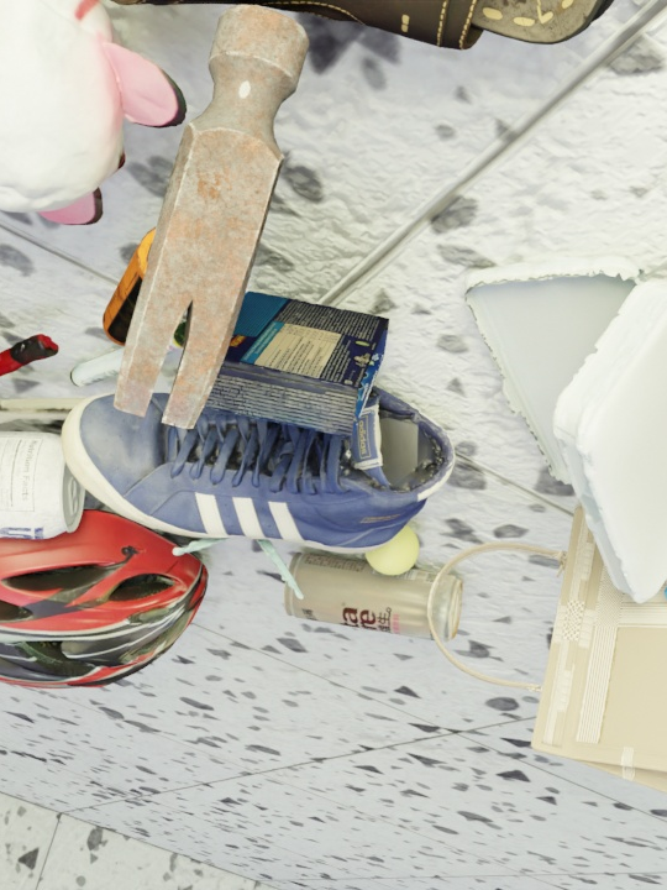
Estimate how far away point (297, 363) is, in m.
0.550
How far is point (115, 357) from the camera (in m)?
0.695
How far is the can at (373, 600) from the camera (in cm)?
90.4
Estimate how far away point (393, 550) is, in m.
0.812
